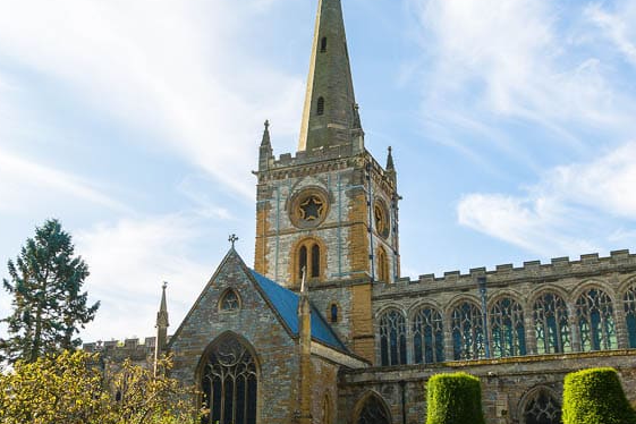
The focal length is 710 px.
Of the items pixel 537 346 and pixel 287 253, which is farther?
pixel 287 253

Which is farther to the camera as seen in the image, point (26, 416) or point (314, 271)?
point (314, 271)

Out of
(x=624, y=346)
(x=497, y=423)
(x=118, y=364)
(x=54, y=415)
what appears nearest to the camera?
(x=54, y=415)

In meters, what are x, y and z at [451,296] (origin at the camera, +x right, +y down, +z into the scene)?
(7.24, 4.57, 38.13)

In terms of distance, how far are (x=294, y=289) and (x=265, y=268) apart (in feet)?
8.97

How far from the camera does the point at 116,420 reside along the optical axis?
35.0 ft

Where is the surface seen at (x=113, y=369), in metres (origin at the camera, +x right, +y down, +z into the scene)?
(-11.33, 8.73, 39.23)

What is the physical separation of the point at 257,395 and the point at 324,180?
1740cm

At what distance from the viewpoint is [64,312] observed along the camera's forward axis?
117 feet

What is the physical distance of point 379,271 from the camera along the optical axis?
42190 mm

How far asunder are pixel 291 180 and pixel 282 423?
64.1ft

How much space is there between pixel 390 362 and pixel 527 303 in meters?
7.84

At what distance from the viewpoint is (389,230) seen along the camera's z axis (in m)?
45.0

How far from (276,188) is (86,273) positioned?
1272cm

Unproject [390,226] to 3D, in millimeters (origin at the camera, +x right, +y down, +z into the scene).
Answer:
(4639, 923, 45343)

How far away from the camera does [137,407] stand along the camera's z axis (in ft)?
40.5

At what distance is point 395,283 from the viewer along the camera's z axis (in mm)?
39553

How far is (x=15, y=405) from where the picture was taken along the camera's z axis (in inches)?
404

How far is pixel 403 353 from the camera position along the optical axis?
38.0 meters

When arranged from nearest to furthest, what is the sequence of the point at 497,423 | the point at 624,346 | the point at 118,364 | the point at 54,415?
the point at 54,415
the point at 497,423
the point at 624,346
the point at 118,364

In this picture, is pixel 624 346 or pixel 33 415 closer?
pixel 33 415

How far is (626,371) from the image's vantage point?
26.0m

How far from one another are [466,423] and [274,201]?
84.7 ft
